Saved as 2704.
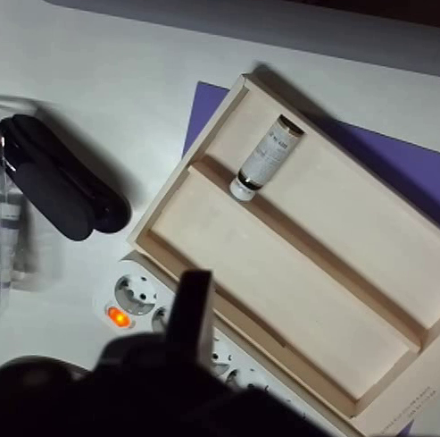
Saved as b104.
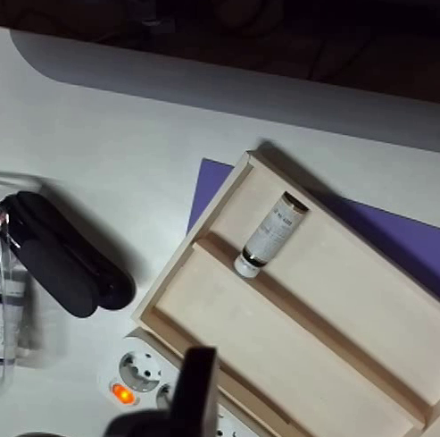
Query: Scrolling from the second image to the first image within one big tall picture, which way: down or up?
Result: down
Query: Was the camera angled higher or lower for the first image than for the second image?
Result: lower
